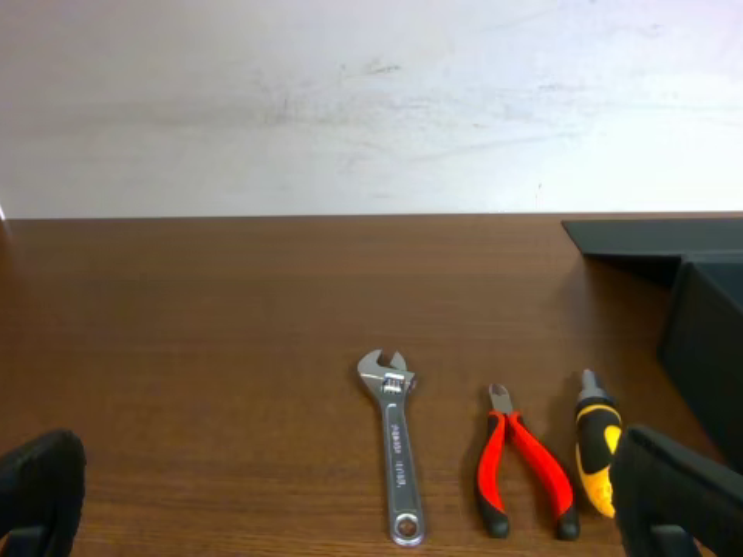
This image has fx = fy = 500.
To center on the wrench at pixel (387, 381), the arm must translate right.
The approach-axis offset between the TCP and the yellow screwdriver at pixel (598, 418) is 15.5 cm.
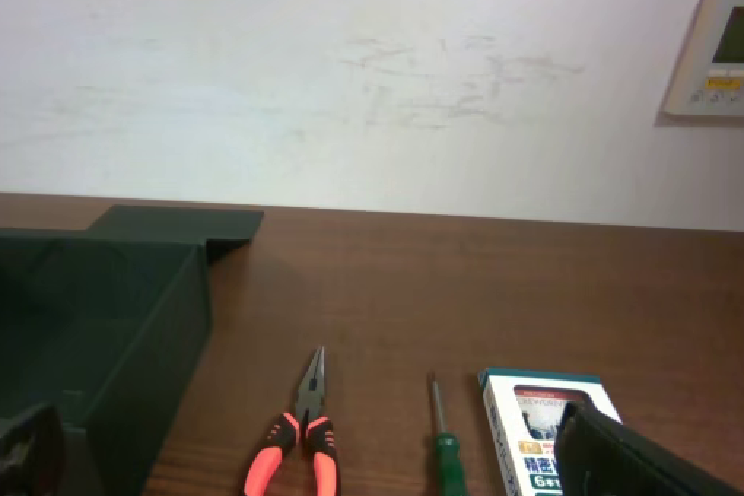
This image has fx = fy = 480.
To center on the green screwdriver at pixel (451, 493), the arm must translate right.
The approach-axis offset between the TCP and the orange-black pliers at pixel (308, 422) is 15.8 cm.
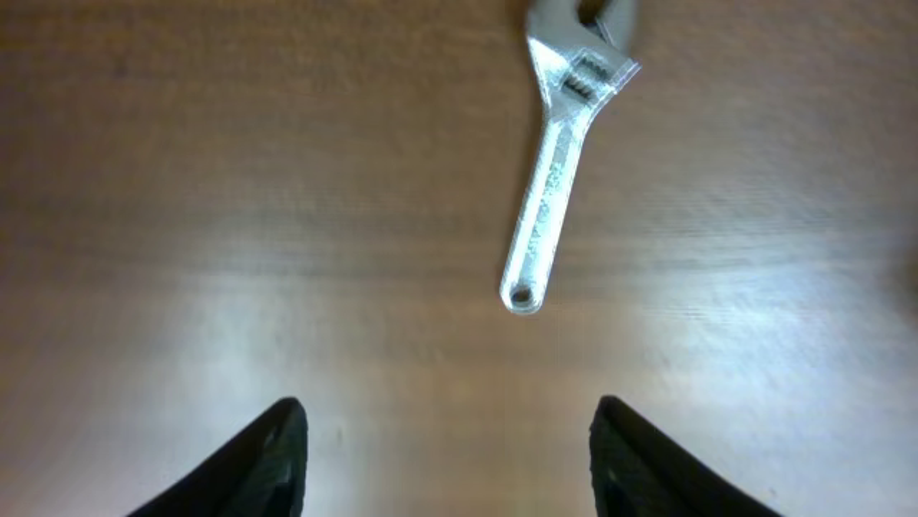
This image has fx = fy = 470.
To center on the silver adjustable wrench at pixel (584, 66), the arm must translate right.
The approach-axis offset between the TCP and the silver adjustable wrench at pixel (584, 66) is 11.4 cm.
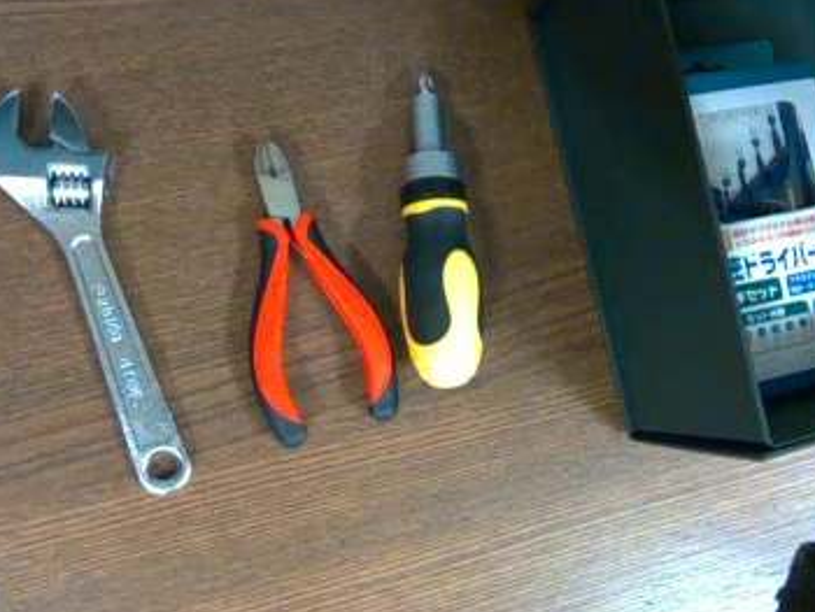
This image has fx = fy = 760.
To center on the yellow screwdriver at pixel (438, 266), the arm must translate right.
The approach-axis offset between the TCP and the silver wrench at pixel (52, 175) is 18.4 cm.
